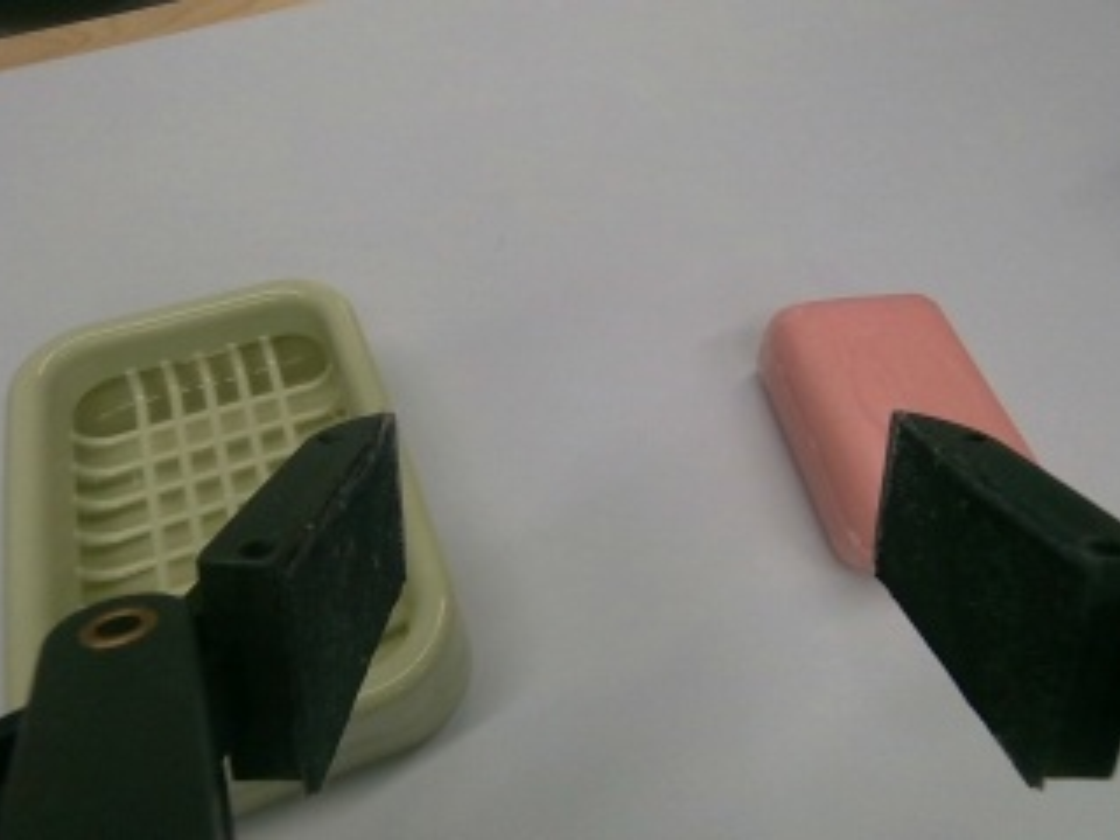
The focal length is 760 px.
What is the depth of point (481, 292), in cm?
25.5
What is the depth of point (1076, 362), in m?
0.250
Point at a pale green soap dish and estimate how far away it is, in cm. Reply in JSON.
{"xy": [169, 400], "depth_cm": 20.3}
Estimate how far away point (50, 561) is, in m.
0.160
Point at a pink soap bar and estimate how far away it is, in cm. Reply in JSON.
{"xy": [866, 358], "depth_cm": 20.8}
